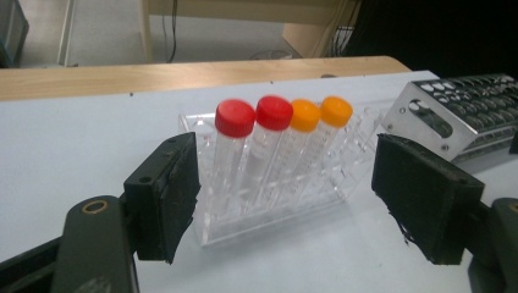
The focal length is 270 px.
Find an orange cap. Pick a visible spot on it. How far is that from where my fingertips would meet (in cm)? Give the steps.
Where the fingertips would meet: pixel (282, 151), depth ≈ 11.2 cm
Orange cap: pixel (304, 119), depth ≈ 15.8 cm
Forward = object depth − fingertip depth = 15.8 − 11.2 = 4.6 cm
Right of the fingertips ≈ 1.8 cm
Down from the fingertips ≈ -1.8 cm
Total distance = √(forward² + right² + down²) = √(4.6² + 1.8² + (-1.8)²) = 5.3 cm
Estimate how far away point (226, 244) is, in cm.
21.8
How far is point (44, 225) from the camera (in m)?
0.199
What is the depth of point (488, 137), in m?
0.313
